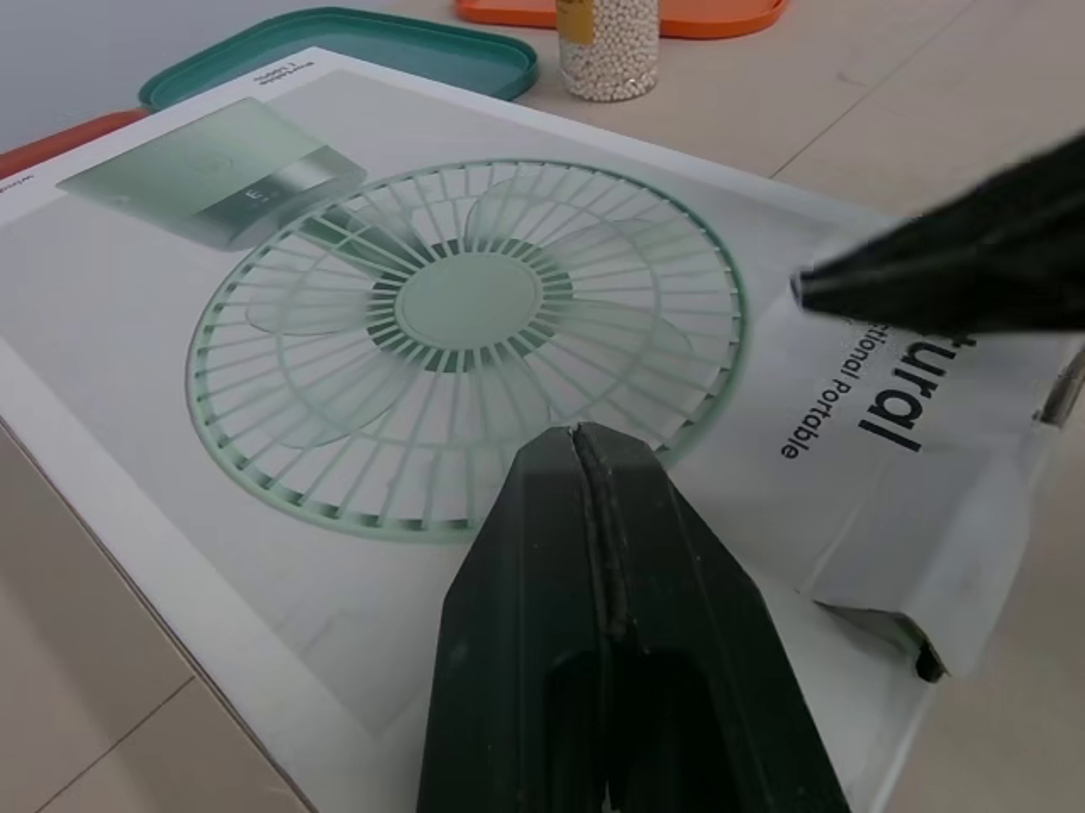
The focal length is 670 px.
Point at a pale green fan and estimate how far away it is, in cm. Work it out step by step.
Location: (461, 309)
Opposite edges: (203, 441), (719, 243)
Span in the image = sqrt((719 - 203)^2 + (441 - 243)^2) = 553 px
Physical span: about 11.2 cm
Depth = focal length * physical span / span in the image = 670 * 11.2 / 553 = 13.6 cm
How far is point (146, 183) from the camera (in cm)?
18.6
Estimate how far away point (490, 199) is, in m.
0.17
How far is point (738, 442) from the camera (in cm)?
11.1
